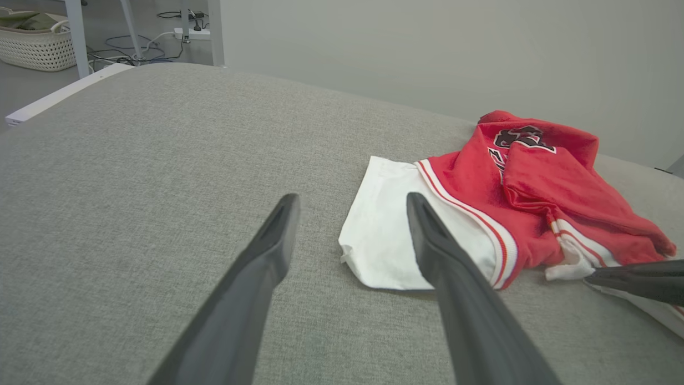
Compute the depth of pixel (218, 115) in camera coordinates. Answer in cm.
29.1 cm

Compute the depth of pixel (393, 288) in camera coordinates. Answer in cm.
17.9 cm

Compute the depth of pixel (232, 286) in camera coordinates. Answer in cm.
6.7 cm

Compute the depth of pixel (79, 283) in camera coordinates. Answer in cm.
15.3 cm

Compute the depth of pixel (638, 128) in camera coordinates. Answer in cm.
59.4 cm

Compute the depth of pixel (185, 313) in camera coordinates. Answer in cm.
15.5 cm

